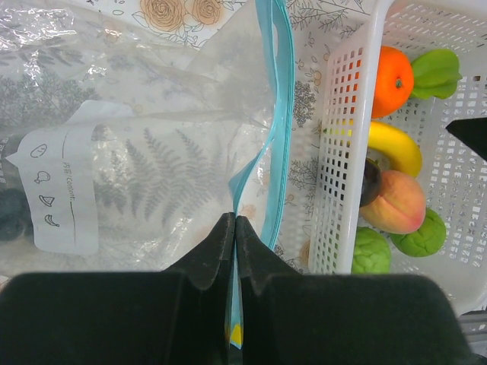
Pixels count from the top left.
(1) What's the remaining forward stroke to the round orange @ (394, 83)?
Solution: 8 in
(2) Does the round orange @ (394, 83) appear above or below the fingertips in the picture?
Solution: above
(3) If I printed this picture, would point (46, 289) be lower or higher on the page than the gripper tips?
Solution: lower
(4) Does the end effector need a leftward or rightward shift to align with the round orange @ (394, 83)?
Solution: right
